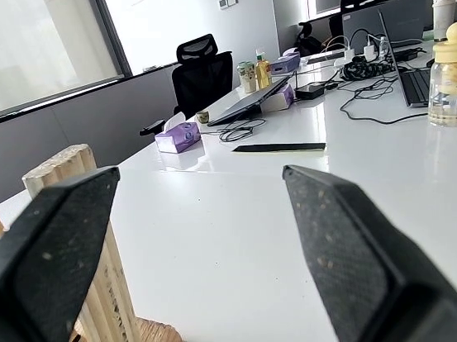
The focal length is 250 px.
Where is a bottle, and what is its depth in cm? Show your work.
Pixel: (455, 69)
Edge pixels: (453, 24), (453, 125)
Apparent size = 125 - 24 = 101 px
Actual size ≈ 18.5 cm
Distance from the camera = focal length × actual size / apparent size = 250 × 18.5 / 101 = 45.8 cm
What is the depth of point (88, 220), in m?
0.080
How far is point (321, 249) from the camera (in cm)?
7.5
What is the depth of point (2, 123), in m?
1.262
